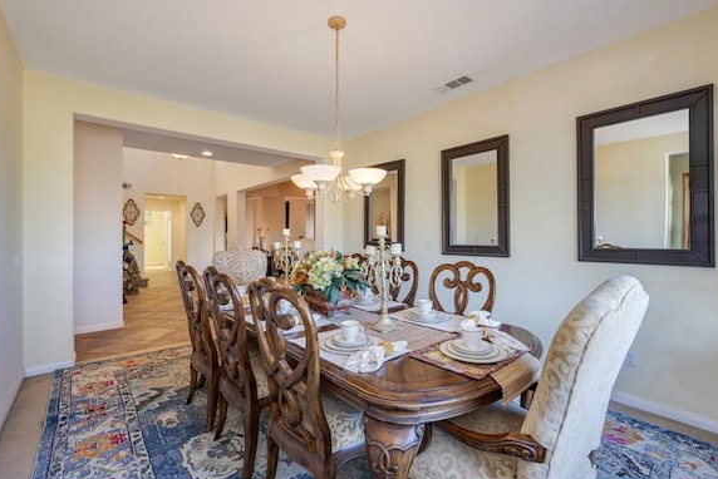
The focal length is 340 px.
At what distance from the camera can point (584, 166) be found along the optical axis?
2.62m

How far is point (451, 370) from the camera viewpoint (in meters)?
1.31

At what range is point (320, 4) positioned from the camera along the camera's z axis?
214cm

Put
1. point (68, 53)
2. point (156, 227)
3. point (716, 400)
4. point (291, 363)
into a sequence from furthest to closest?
point (156, 227), point (68, 53), point (716, 400), point (291, 363)

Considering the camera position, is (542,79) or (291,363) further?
(542,79)

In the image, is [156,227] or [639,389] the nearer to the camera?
[639,389]

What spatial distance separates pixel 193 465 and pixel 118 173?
13.7 feet

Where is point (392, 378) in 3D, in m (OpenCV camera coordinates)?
(0.12, 0.51, 1.26)

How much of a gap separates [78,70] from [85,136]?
5.74 feet

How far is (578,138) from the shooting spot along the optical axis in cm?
265

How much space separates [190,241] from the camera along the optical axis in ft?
31.7

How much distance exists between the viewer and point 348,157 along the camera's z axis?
5163 mm

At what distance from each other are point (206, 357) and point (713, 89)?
143 inches

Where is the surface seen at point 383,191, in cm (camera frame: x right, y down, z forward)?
(33, -64, 449)

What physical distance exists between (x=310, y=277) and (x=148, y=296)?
6232 millimetres

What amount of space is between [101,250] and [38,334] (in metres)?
1.67

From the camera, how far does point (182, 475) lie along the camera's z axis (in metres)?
1.77

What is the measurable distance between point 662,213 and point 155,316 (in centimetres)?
598

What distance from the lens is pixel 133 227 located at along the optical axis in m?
9.27

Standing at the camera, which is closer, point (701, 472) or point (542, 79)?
point (701, 472)

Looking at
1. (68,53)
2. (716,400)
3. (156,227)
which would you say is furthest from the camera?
(156,227)

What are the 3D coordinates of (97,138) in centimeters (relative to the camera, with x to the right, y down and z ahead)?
(-336, -130, 450)

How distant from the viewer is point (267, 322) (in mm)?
1344
